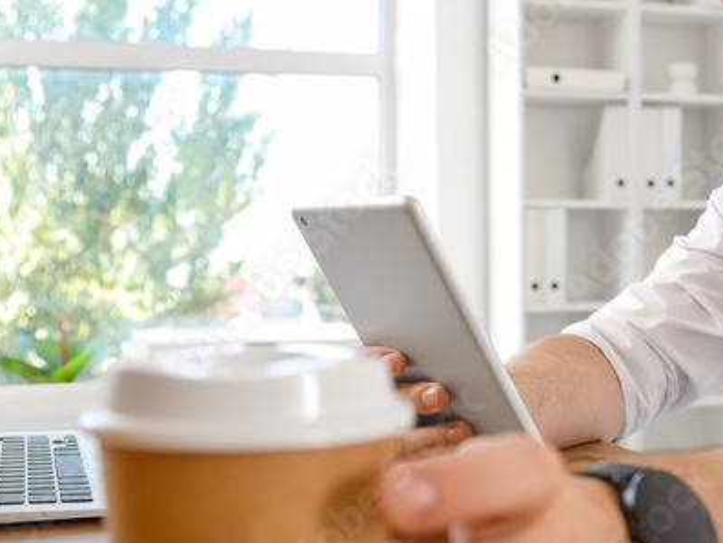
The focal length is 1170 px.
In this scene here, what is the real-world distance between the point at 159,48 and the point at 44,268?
903 millimetres

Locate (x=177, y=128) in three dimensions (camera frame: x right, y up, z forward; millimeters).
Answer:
(-678, 535, 4430)

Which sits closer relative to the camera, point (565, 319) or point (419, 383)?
point (419, 383)

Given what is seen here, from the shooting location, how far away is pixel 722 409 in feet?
13.9

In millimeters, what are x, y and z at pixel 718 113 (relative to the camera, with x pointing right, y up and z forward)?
(1334, 589, 4262)

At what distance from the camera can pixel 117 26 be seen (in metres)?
4.36

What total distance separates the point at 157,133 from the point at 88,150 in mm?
254

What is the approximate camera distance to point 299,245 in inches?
178

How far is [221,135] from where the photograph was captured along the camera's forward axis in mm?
4468

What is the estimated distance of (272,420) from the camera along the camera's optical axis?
332 mm

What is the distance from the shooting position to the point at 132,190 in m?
4.40

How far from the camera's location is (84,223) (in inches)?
172

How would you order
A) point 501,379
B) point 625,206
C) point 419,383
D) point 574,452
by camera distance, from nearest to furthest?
point 501,379, point 419,383, point 574,452, point 625,206

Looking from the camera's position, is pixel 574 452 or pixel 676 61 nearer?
pixel 574 452

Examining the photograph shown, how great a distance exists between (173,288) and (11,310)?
573mm

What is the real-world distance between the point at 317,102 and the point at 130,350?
1.18m

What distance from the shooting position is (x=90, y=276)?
439 cm

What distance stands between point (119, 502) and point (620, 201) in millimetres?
3845

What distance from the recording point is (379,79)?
15.2 feet

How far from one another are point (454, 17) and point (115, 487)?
13.3 feet

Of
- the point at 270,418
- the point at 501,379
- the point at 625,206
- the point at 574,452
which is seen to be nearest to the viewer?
the point at 270,418

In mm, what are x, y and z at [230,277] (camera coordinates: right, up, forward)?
(-489, -23, 4488)
